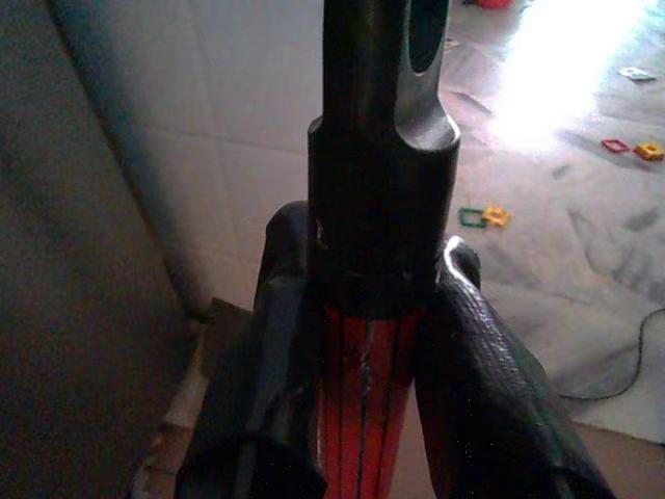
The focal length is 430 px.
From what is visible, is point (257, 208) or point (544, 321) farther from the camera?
point (544, 321)

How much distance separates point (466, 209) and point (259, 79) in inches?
35.98

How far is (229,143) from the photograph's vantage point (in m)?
0.541

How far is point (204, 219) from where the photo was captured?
26.61 inches

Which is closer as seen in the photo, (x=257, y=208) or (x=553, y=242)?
(x=257, y=208)

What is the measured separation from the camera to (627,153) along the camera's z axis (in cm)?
148.3

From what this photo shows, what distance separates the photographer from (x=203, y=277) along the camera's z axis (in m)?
0.807

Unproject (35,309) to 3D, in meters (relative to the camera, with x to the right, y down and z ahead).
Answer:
(-0.309, 0.062, 0.435)

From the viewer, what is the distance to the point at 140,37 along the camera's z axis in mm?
464

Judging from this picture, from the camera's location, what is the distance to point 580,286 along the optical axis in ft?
3.458

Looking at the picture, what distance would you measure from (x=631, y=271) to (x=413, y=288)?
1269 millimetres

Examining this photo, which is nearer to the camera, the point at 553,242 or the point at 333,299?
the point at 333,299

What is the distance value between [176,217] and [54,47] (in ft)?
1.057

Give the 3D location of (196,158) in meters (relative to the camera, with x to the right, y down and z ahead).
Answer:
(-0.190, -0.123, 0.578)

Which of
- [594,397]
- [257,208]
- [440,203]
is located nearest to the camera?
[440,203]

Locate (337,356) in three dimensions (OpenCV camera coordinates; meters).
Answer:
(0.000, 0.020, 0.081)

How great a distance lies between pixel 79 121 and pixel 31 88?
6.0 cm

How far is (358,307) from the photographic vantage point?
0.073 metres

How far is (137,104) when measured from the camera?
53.6cm

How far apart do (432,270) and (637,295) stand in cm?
121.2

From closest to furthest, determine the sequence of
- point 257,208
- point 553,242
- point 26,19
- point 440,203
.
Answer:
point 440,203, point 26,19, point 257,208, point 553,242

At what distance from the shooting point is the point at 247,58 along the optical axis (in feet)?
1.458

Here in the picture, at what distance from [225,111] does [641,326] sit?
3.346 ft
